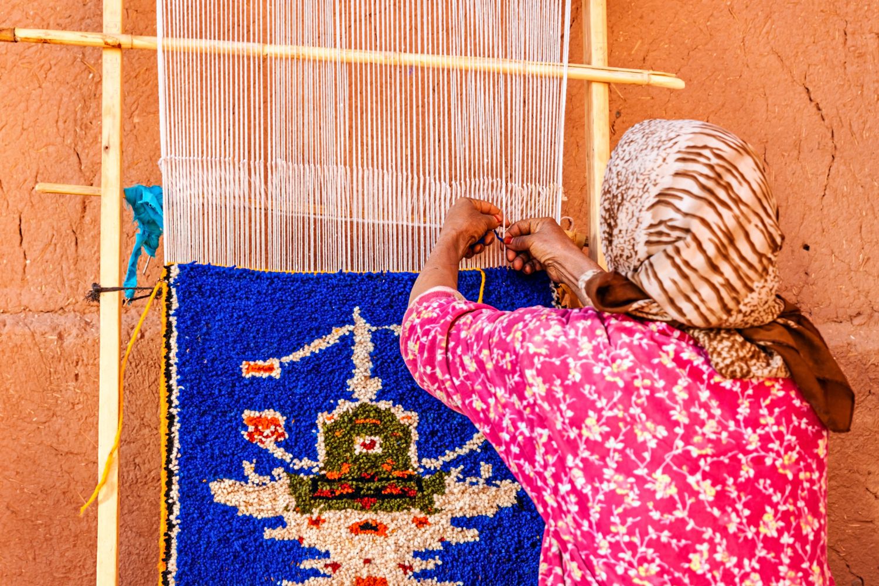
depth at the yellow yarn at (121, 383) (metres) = 1.43
